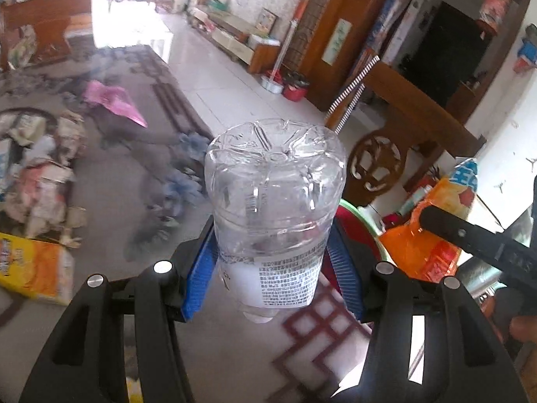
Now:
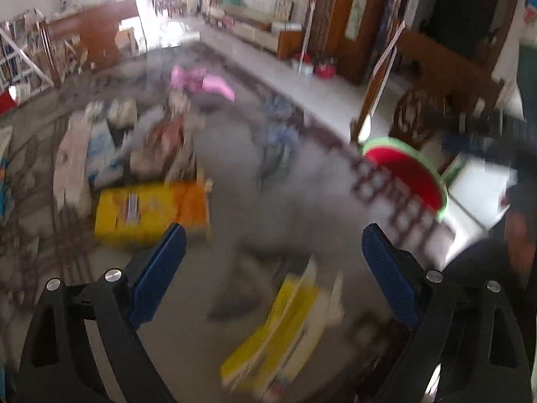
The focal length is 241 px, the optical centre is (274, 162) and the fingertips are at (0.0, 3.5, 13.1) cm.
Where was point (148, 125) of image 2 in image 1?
[32, 158]
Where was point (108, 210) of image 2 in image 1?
out of view
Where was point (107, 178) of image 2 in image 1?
out of view
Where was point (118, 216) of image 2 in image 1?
out of view
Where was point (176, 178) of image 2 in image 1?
[39, 233]
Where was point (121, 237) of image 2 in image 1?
out of view
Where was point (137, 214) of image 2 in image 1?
[7, 262]
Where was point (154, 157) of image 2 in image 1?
[18, 204]
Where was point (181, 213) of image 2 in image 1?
[36, 275]
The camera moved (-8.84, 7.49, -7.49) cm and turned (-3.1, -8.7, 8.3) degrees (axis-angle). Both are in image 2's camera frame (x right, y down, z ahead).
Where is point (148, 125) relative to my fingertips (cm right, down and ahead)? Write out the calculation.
Match in image 1: (32, 158)
Lens distortion: too large to triangulate
Estimated depth: about 30.2 cm
Right of the camera: about -17.8 cm
Down from the camera: about -5.2 cm
From the fingertips = (right, down, depth) - fingertips = (-17.8, -5.2, 30.2) - (0.0, 3.5, 13.1) = (-17.8, -8.7, 17.1) cm
Between the fingers? no
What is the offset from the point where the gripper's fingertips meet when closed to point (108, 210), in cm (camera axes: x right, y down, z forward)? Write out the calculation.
Match in image 1: out of view, so can't triangulate
Estimated depth: about 21.7 cm
Right of the camera: about -18.6 cm
Down from the camera: about 5.3 cm
From the fingertips = (right, down, depth) - fingertips = (-18.6, 5.3, 21.7) - (0.0, 3.5, 13.1) = (-18.6, 1.8, 8.6) cm
Between the fingers? no
